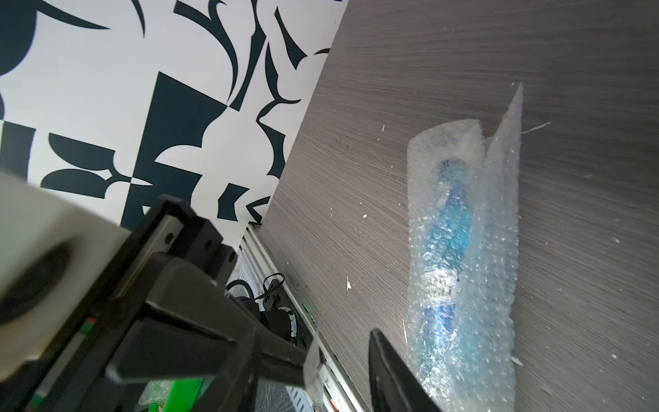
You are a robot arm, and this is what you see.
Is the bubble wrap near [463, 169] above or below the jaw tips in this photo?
Above.

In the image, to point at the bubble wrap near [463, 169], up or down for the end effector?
Up.

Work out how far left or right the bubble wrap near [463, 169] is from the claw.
Right 0.136 m.

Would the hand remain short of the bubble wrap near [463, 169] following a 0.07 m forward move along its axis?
Yes.

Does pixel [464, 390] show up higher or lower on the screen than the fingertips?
Lower.

